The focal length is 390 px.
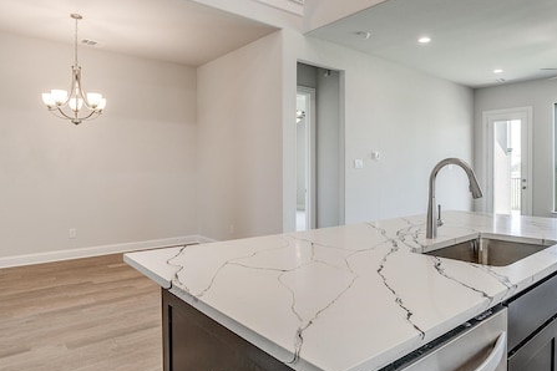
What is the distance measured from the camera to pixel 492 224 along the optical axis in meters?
1.97

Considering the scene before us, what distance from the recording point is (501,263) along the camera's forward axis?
5.73ft

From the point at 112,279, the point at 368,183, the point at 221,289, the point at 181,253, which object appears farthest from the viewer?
the point at 368,183

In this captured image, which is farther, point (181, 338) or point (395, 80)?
point (395, 80)

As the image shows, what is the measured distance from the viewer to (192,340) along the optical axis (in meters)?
1.13

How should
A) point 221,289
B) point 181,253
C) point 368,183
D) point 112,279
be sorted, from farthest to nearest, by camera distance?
point 368,183 → point 112,279 → point 181,253 → point 221,289

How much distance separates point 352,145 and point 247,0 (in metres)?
2.13

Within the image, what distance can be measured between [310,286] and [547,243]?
1.16 metres

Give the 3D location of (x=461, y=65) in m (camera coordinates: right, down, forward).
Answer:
(2.81, -1.84, 5.60)

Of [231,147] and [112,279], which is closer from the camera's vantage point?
[112,279]

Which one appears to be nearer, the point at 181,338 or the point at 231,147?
the point at 181,338

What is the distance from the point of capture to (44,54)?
5068 mm

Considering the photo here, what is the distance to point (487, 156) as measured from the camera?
702 cm

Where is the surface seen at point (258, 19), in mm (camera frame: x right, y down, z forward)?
(-206, -1823, 4208)

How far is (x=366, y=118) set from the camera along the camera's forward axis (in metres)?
5.18

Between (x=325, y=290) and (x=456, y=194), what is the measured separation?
6.67 m

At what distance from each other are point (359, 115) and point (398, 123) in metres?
0.90

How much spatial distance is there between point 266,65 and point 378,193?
7.63 ft

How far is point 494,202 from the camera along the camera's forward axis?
6997mm

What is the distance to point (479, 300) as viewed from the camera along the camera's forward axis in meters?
0.87

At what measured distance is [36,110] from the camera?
5.07 m

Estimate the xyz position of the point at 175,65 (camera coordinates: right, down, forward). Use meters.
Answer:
(-1.55, -1.84, 6.01)

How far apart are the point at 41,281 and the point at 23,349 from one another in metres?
1.73
